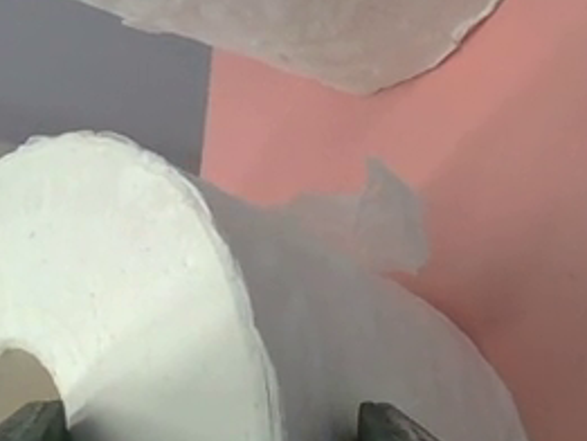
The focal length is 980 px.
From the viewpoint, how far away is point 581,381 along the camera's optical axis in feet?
0.668

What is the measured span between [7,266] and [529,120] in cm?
12.8

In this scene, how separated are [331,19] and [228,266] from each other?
121 mm

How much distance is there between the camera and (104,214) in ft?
0.463

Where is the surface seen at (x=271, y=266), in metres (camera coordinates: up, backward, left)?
(-0.006, -0.134, 0.003)

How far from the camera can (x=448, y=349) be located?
0.610ft

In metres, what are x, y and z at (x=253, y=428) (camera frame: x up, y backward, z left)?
(-0.025, -0.120, 0.005)

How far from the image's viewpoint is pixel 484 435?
0.620 ft

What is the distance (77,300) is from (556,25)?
0.137m

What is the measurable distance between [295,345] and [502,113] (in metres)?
0.123

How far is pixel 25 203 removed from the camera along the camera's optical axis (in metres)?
0.153

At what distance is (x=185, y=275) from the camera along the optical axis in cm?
12.9

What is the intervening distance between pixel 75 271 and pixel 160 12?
102 mm

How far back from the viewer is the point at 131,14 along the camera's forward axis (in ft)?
0.749

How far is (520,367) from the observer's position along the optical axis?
0.216 metres

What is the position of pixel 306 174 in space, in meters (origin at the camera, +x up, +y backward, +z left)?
(0.014, -0.293, -0.003)

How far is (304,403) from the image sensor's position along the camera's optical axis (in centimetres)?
12.6

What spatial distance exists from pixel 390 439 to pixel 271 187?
0.615 ft
